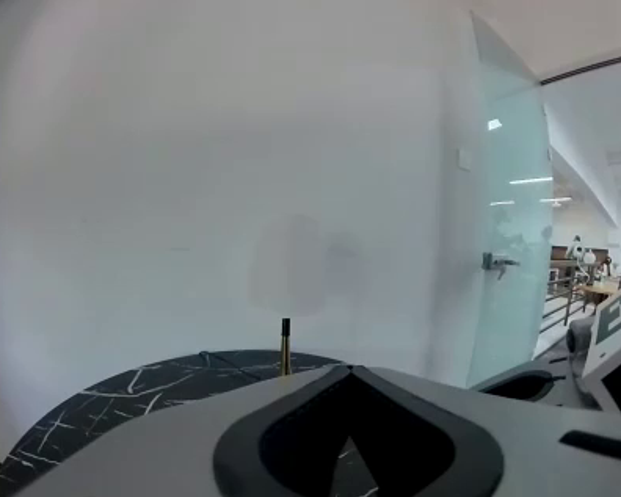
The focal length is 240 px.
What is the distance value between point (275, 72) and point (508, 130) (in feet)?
3.702

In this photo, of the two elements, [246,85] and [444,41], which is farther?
[444,41]

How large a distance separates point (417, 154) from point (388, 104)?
21.6cm

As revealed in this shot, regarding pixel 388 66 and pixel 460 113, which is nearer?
pixel 388 66

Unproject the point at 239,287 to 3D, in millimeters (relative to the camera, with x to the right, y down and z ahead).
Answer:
(-197, 107, 645)

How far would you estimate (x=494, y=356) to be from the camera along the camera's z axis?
89.6 centimetres

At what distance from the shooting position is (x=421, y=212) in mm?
812

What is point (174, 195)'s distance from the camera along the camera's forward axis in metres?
0.581

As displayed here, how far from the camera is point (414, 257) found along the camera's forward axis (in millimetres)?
816

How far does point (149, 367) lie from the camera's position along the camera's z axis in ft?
1.685

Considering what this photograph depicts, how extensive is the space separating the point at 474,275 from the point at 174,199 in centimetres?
110.9

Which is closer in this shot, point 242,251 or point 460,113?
point 242,251

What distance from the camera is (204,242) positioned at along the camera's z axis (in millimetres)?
612

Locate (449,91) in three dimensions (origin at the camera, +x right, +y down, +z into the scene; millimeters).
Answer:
(588, -703, 817)

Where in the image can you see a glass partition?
[518, 209]

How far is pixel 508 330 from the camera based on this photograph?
0.927m

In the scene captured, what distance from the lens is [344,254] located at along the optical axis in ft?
2.396

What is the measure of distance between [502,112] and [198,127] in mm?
1322
